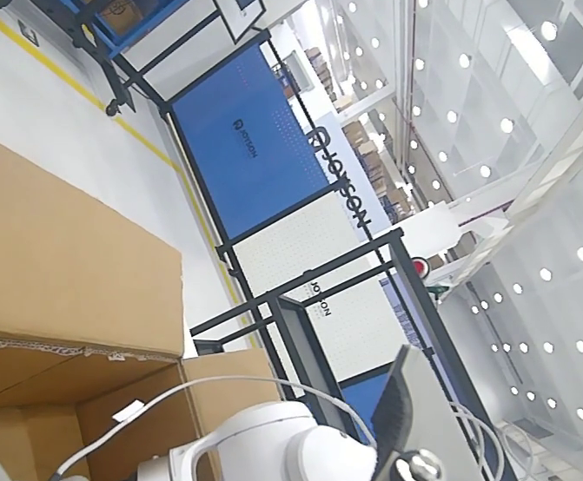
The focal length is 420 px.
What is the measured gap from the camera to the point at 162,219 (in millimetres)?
2715

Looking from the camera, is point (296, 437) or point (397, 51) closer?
point (296, 437)

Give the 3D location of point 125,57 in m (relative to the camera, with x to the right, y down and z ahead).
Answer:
(-1.273, -1.423, 3.344)

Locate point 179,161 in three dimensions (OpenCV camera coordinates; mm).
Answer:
(-951, -688, 3664)

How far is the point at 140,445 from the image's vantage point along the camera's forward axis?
397 mm

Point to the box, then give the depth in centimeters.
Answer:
(31, 270), 24.0 centimeters

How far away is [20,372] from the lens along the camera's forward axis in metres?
0.272

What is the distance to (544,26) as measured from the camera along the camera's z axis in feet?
15.584

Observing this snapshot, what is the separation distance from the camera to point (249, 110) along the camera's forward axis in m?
3.658

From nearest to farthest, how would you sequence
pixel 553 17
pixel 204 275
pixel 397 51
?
pixel 204 275 < pixel 553 17 < pixel 397 51

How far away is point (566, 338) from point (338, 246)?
4.446 metres

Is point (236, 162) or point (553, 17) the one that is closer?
point (236, 162)

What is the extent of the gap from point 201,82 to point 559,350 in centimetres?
556.5

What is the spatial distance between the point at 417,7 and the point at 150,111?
3.418 meters

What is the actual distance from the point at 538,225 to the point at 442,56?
8.066 feet

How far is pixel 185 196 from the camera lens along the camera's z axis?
338.2cm

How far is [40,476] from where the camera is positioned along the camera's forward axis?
337 mm

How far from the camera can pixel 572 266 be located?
583.6 cm
